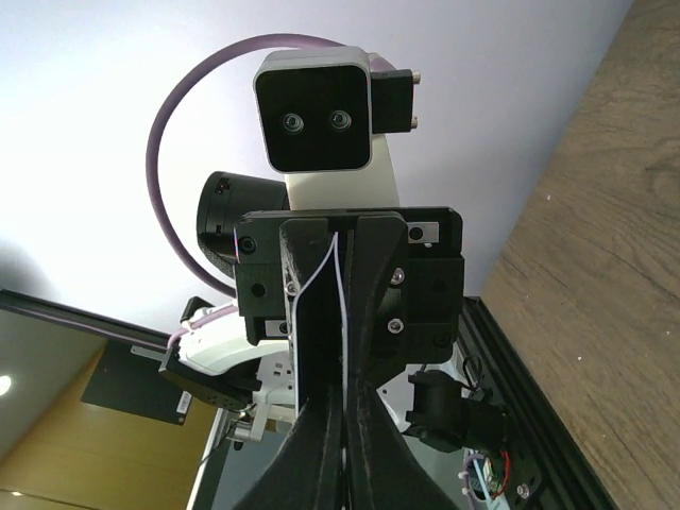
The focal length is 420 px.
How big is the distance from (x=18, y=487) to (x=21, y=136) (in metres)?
3.004

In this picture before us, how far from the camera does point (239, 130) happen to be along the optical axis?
0.693m

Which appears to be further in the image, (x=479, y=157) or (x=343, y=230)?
(x=479, y=157)

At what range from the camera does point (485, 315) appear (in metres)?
0.708

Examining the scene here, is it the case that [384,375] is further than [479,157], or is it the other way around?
[479,157]

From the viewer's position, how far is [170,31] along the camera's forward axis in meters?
0.632

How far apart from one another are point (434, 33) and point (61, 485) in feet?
11.088

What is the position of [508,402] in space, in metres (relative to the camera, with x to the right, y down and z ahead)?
(0.227, 0.196, 0.549)

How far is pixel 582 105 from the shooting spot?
1.987 ft

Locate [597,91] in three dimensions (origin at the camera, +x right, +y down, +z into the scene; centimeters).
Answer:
(36.8, -23.1, 58.1)

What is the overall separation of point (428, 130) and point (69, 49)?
586mm

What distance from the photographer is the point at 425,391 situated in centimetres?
52.0

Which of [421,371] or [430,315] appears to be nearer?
[430,315]

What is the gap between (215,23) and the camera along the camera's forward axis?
2.065 feet

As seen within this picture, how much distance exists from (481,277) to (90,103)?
76.0 centimetres

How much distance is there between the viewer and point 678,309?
372 millimetres

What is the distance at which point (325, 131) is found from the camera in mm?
158

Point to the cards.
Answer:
(338, 308)
